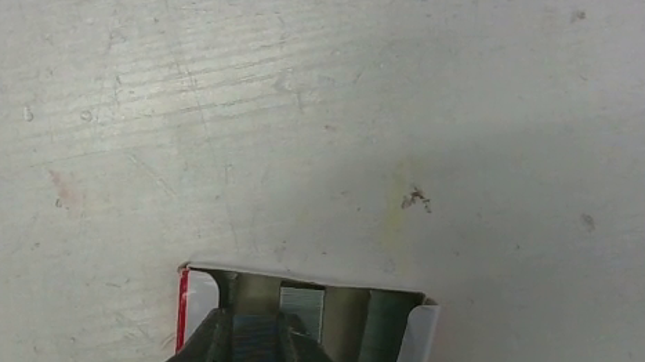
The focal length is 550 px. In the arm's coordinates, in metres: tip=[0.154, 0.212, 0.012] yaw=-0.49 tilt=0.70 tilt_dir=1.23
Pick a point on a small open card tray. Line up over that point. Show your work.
Small open card tray: at (423, 337)
Going straight down, the gripper lands at: (254, 323)
Offset right in the picture ≈ 0.047 m
Offset up in the picture ≈ -0.005 m
Picture right, in the arm's axes = (cos(yaw), sin(yaw)) = (cos(-0.49), sin(-0.49)) = (0.882, -0.471)
Picture up, in the arm's axes = (-sin(yaw), cos(yaw)) = (0.471, 0.882)
Move = offset right × picture right + offset up × picture up = 0.047 × (0.882, -0.471) + (-0.005) × (0.471, 0.882) = (0.039, -0.027) m
Target = tip + move = (0.154, 0.212) + (0.039, -0.027) = (0.193, 0.185) m
Length of the move = √(0.039² + (-0.027)²) = 0.047 m
Already lined up (within 0.02 m)? 0.047 ≥ 0.02, so no
